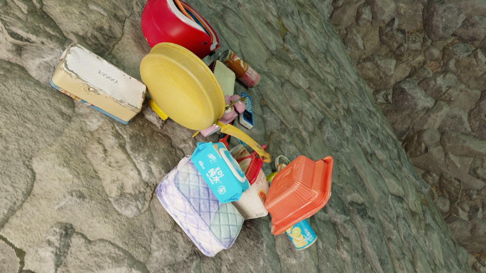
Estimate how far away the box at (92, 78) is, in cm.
69.4
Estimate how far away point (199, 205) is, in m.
0.688
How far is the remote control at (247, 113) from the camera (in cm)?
108.9
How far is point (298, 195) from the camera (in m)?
0.766
